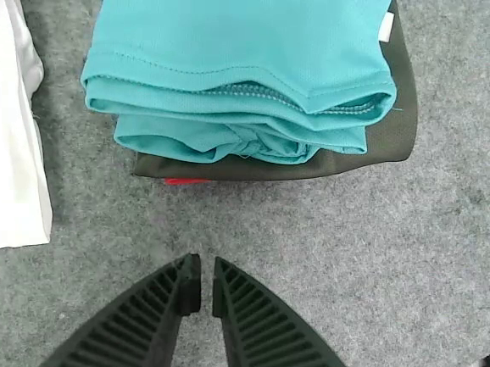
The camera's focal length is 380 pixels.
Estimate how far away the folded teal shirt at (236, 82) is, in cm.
17.4
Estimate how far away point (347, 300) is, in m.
0.25
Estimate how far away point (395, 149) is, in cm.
21.1
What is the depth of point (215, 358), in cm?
22.4
